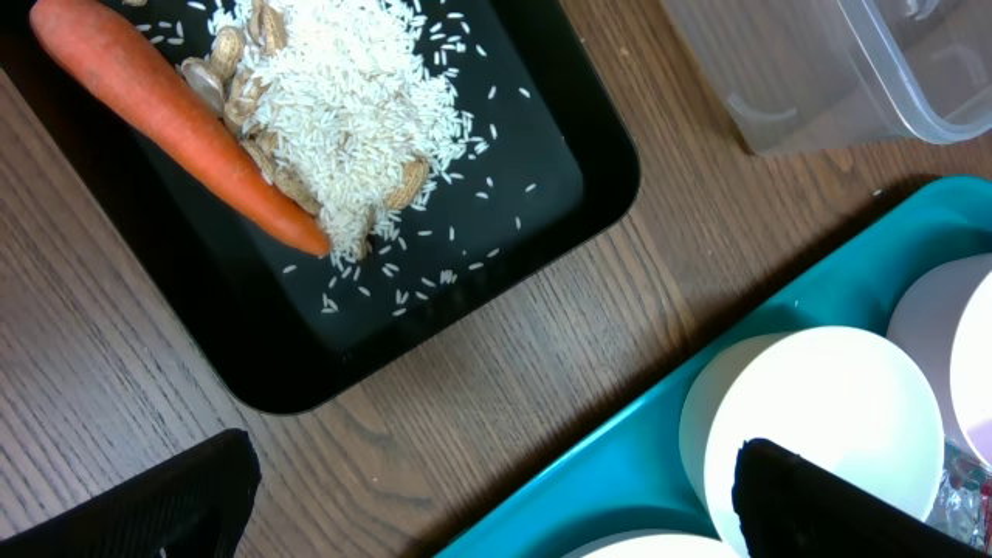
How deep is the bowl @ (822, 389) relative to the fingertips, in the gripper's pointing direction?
approx. 135 mm
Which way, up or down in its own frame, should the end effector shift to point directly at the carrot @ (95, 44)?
up
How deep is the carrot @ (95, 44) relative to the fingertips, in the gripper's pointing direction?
approx. 128 mm
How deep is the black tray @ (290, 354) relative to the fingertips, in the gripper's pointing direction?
approx. 117 mm
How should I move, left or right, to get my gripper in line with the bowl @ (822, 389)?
right
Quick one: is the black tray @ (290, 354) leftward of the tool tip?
yes
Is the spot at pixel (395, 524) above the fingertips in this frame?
no
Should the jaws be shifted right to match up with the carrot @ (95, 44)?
no
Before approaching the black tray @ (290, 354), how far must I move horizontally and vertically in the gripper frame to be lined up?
93 mm left and 57 mm down
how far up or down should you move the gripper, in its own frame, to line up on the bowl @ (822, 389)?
91 mm down
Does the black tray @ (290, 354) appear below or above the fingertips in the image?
above
